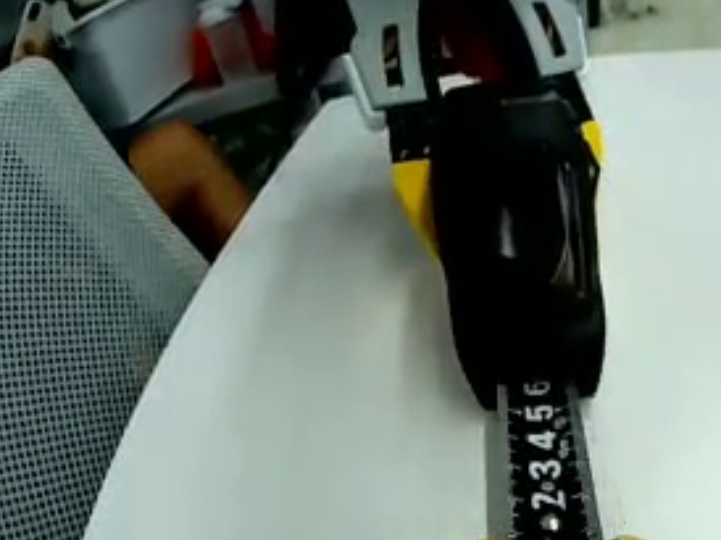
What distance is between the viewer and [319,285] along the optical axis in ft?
0.79

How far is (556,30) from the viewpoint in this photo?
0.656 feet

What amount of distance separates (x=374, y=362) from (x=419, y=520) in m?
0.06

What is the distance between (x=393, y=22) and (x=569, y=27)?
72mm

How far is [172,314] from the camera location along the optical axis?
297mm

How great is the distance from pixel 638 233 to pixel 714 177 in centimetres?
6.5

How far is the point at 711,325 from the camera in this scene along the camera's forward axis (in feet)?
0.52

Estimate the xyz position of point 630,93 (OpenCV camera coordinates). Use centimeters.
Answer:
(18.0, -12.5, 33.8)

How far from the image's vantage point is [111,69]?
101.1cm

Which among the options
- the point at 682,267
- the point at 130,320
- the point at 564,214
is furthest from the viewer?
the point at 130,320

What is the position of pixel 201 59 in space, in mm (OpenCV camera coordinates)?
(-384, -448, 1156)

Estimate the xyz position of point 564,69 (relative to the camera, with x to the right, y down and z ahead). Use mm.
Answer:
(77, -80, 200)

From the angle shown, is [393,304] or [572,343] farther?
[393,304]

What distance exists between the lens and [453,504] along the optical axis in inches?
5.53

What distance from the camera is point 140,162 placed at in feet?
3.50

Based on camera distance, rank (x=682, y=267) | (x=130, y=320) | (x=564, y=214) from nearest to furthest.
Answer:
(x=564, y=214) < (x=682, y=267) < (x=130, y=320)

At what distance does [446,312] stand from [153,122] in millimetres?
1081

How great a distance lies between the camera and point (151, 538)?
15.9 cm

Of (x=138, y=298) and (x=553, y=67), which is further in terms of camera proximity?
(x=138, y=298)

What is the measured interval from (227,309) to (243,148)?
1.00 metres

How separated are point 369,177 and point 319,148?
0.281ft

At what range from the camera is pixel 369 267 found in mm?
242
